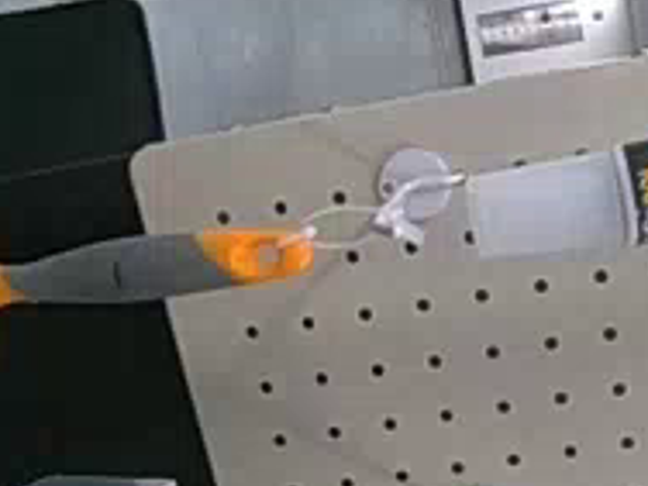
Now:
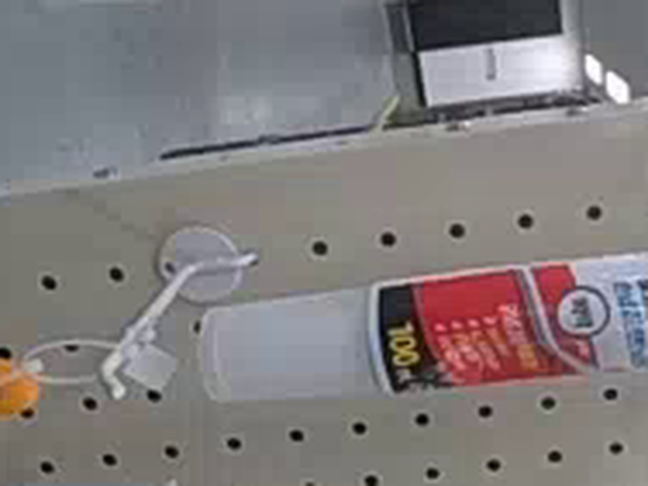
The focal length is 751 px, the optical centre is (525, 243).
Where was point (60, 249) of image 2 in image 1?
[289, 178]
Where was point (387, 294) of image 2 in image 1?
[630, 150]
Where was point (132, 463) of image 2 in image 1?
[341, 383]
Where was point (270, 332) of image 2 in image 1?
[526, 182]
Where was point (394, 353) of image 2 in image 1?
[644, 191]
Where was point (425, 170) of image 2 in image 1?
[616, 90]
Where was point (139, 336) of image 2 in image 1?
[392, 213]
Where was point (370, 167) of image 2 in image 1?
[566, 89]
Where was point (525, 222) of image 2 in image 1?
out of view
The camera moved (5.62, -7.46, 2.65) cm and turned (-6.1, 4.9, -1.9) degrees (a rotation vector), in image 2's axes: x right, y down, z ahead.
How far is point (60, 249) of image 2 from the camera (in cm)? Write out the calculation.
Same point in image 1: (289, 178)
Lens distortion: small
With the camera's turn undone = (289, 178) rotated by (6.1, -4.9, 1.9) degrees = (216, 84)
Disparity in y = 84 - 249 = -165 px
Pixels from centre = 84 - 243 = -159 px
Depth = (focal length × move down - pixels from centre × move ahead) / disparity = (751 × (-7.46) - (-159) × 2.65) / (-165) = (-5602.46 - (-421.35)) / (-165) = -5181.11 / (-165) = 31.4 cm
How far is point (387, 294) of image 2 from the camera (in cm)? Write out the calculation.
Same point in image 1: (630, 150)
Lens distortion: small
With the camera's turn undone = (630, 150) rotated by (6.1, -4.9, 1.9) degrees = (571, 71)
Disparity in y = 71 - 294 = -223 px
Pixels from centre = 71 - 243 = -172 px
Depth = (focal length × move down - pixels from centre × move ahead) / disparity = (751 × (-7.46) - (-172) × 2.65) / (-223) = (-5602.46 - (-455.8)) / (-223) = -5146.66 / (-223) = 23.1 cm
